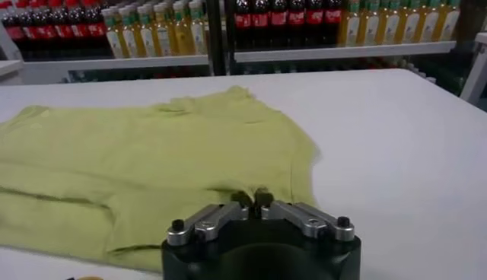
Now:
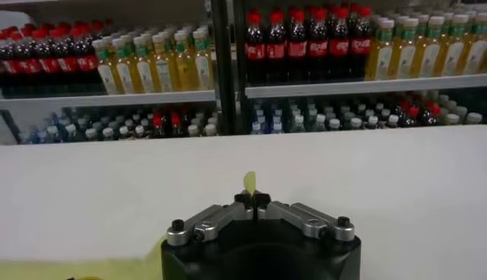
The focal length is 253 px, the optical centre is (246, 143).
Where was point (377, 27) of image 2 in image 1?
[347, 0]
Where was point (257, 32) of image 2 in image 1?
[244, 3]
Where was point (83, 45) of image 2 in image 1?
[93, 13]
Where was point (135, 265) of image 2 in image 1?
[153, 132]
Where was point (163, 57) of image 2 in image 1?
[163, 25]
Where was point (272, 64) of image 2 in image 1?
[257, 31]
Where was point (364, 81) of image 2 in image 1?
[336, 48]
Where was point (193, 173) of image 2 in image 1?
[188, 96]
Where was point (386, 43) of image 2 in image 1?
[355, 14]
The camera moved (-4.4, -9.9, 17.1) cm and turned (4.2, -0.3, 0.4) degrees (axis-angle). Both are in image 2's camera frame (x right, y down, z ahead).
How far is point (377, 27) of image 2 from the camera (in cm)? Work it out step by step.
Match in image 1: (347, 0)
Lens distortion: small
Without the rotation = (347, 0) rotated by (-4.2, 0.3, -0.4) degrees = (344, 23)
Disparity in x = 344 − 377 = -33 px
Pixels from centre = 344 − 246 = 98 px
Depth = (focal length × move right − pixels from centre × move ahead) / disparity = (253 × (-4.4) − 98 × 17.1) / (-33) = (-1113.2 − 1675.8) / (-33) = -2789 / (-33) = 84.5 cm
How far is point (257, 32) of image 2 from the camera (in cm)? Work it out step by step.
Match in image 1: (244, 3)
Lens distortion: small
Without the rotation = (244, 3) rotated by (-4.2, 0.3, -0.4) degrees = (244, 26)
Disparity in x = 244 − 257 = -13 px
Pixels from centre = 244 − 246 = -2 px
Depth = (focal length × move right − pixels from centre × move ahead) / disparity = (253 × (-4.4) − (-2) × 17.1) / (-13) = (-1113.2 − (-34.2)) / (-13) = -1079 / (-13) = 83.0 cm
